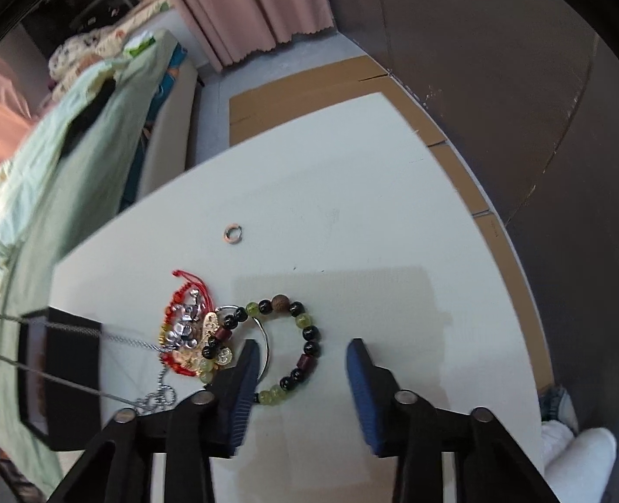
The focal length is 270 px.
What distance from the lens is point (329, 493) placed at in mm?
93

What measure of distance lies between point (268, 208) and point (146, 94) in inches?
31.30

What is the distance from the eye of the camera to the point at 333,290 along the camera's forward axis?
137 millimetres

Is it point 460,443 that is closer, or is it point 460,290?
point 460,443

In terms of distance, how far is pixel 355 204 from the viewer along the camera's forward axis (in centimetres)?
15.3

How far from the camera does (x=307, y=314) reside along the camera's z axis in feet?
0.432

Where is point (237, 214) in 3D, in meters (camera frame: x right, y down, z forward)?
(-0.048, -0.026, 0.175)

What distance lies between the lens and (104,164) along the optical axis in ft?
1.323

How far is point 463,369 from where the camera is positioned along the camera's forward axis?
0.102m

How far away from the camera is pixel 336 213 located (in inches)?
6.05

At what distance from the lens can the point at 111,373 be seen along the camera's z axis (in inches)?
6.09

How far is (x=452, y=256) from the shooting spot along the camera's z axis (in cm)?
12.5

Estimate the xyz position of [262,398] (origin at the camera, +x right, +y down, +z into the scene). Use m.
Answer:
(-0.023, 0.074, 0.120)

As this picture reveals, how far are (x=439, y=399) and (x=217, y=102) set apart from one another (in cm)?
136.6

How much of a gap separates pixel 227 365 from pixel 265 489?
7.6 centimetres

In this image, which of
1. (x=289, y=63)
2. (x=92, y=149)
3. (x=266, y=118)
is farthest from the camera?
(x=289, y=63)

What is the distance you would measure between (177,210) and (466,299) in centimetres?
20.8

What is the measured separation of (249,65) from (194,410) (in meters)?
1.587

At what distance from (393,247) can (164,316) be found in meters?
0.153

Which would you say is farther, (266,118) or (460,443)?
(266,118)

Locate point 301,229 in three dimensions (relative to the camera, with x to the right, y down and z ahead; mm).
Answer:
(-5, -13, 156)

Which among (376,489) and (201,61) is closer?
(376,489)

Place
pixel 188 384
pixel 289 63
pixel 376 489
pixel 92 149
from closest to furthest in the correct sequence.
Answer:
pixel 376 489
pixel 188 384
pixel 92 149
pixel 289 63
